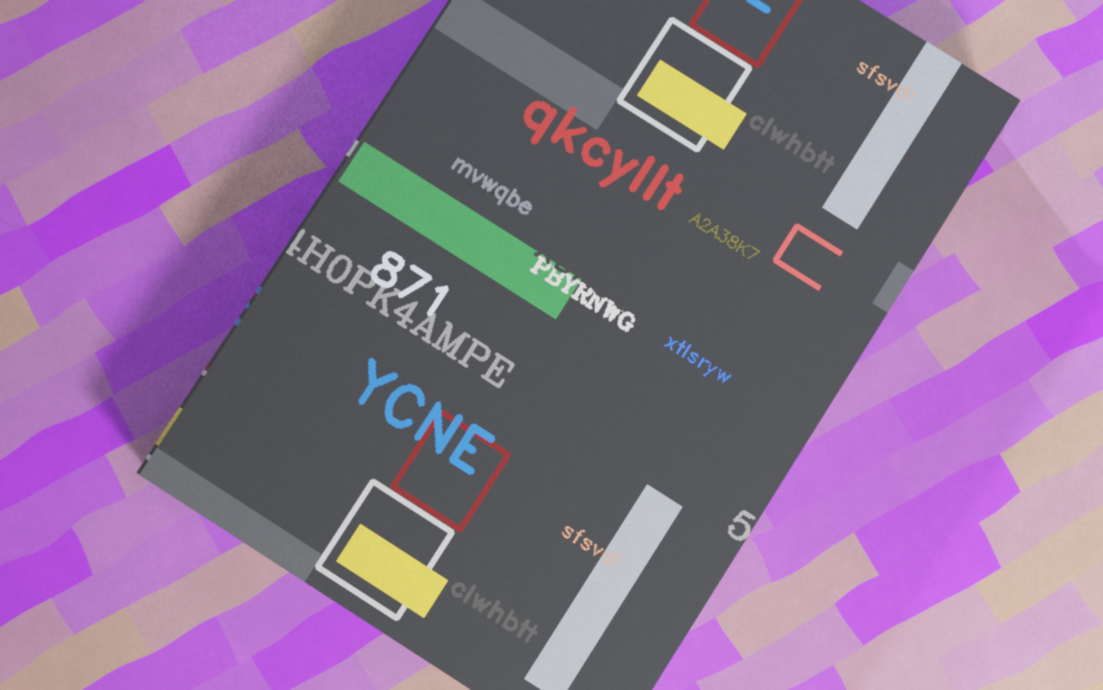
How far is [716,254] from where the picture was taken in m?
0.47

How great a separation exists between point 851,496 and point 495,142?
0.12m

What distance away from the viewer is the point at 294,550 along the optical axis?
1.504 feet

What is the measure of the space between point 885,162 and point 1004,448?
0.07 metres

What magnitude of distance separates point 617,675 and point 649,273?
0.290ft

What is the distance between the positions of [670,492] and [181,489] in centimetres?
10.7

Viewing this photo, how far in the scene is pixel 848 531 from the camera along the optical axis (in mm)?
481

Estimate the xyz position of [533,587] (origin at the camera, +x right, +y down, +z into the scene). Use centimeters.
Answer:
(-0.4, 5.3, 45.8)

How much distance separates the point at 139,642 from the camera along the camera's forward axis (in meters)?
0.48

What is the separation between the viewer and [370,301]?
0.47m

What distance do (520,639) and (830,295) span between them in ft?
0.34

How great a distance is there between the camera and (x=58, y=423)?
48.2 cm

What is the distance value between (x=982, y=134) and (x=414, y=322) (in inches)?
5.27

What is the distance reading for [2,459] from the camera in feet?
1.58

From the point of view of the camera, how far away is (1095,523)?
48.1 centimetres

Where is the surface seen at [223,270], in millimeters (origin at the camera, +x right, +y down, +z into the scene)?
(-76, -17, 486)

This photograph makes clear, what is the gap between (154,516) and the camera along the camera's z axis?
0.48 metres

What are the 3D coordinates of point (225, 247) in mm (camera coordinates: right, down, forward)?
(-76, -23, 487)
